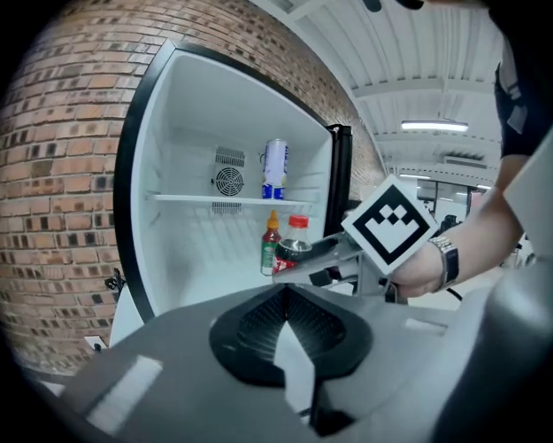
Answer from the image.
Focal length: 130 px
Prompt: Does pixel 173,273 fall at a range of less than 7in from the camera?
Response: nope

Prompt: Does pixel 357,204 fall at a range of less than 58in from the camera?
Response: yep

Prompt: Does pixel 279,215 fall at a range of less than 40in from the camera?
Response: yep

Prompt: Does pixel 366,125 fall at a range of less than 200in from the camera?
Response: yep

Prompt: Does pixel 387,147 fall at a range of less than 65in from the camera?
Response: nope

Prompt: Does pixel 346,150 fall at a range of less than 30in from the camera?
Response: yep

